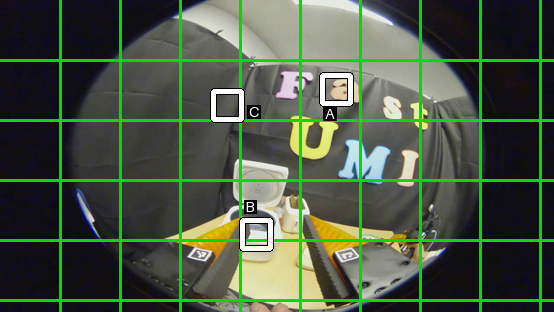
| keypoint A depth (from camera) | 95 cm |
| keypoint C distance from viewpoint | 112 cm |
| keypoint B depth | 44 cm |
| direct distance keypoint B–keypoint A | 123 cm |
